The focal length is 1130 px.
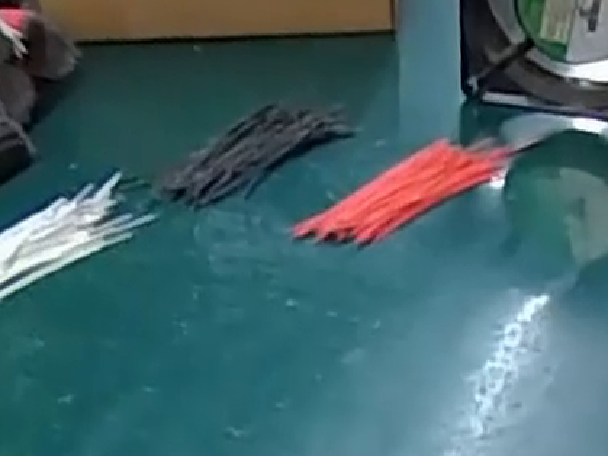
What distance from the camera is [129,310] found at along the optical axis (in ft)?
1.566

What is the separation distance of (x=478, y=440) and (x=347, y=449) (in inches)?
1.79

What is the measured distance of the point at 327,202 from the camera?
537 millimetres

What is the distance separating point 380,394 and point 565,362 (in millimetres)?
70

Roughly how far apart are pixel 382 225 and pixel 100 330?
13.4 cm

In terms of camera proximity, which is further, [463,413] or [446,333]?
[446,333]

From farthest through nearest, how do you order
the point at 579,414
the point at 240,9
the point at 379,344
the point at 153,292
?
the point at 240,9
the point at 153,292
the point at 379,344
the point at 579,414

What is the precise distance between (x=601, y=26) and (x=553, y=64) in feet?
0.156

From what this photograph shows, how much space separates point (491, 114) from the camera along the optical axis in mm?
593

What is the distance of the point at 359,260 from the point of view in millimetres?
491

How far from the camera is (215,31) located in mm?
748

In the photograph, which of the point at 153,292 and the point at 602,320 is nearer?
the point at 602,320

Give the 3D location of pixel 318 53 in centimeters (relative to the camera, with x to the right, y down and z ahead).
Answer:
(0.9, -10.4, 68.3)

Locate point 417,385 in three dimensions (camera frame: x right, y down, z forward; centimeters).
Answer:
(4.2, 5.8, 41.6)

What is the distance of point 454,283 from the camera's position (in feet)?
1.577

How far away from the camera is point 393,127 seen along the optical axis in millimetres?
609

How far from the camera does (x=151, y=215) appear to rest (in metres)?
0.541

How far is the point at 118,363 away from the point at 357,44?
303 millimetres

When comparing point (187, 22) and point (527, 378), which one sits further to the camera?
point (187, 22)

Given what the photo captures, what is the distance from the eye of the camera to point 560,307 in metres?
0.446

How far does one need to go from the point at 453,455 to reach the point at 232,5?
412mm

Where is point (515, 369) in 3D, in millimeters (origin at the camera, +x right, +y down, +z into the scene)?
(79, 53, 419)

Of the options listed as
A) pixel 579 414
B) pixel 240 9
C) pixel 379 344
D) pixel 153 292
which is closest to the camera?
pixel 579 414
